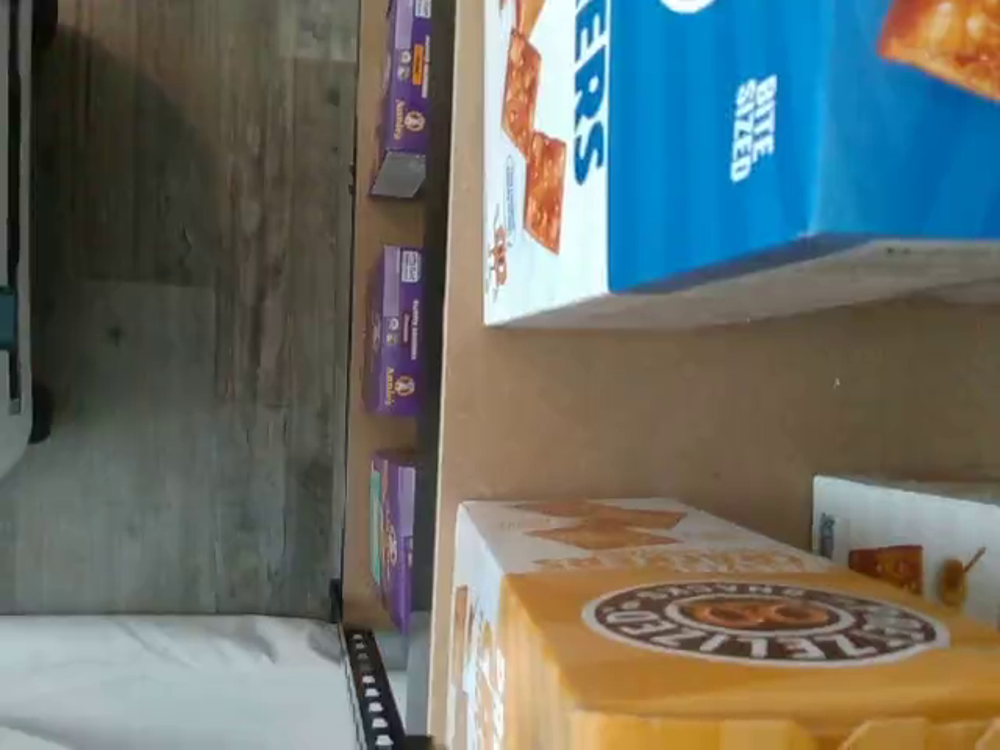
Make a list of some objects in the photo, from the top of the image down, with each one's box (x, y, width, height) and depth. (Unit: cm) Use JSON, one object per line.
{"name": "blue cracker box", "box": [483, 0, 517, 327], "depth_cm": 16.9}
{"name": "purple box", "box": [370, 0, 61, 198], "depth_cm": 76.9}
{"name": "purple box", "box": [364, 245, 58, 172], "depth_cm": 76.5}
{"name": "purple box", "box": [372, 452, 45, 181], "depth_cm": 78.5}
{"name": "white snack box", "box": [812, 477, 188, 150], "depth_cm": 29.2}

